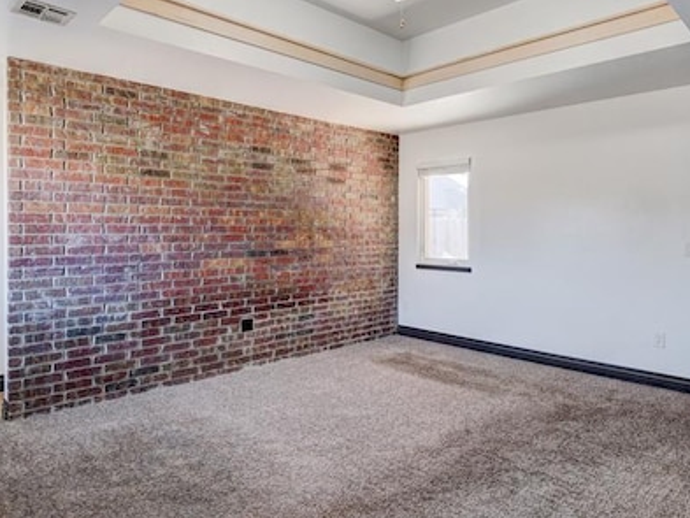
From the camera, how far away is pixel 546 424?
333cm

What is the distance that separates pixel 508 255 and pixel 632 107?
1.71 m

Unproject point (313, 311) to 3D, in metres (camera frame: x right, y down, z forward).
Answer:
(-0.31, 0.52, 5.31)

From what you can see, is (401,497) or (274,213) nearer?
(401,497)

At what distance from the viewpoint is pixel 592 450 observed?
2.92 metres

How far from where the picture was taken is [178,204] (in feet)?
14.1

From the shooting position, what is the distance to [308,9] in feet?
12.5

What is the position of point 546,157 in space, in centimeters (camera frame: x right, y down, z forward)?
(190, -96, 474)

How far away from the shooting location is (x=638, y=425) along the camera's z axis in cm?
328

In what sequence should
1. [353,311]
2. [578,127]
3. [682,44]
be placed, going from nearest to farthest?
[682,44], [578,127], [353,311]

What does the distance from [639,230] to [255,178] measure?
3338 millimetres

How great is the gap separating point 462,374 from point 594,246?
1.61 m

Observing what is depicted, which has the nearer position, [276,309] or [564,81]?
[564,81]

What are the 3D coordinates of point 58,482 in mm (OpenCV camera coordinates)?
(-1393, 1085, 2686)

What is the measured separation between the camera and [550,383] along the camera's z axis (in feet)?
13.8

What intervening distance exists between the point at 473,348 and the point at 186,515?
12.0 ft

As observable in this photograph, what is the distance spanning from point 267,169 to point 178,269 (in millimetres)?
1227

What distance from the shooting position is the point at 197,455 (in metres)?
2.97

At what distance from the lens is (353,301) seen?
5.68 m

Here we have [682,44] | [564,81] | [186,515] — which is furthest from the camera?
[564,81]

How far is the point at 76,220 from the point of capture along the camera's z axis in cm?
381

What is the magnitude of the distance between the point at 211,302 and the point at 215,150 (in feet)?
4.29
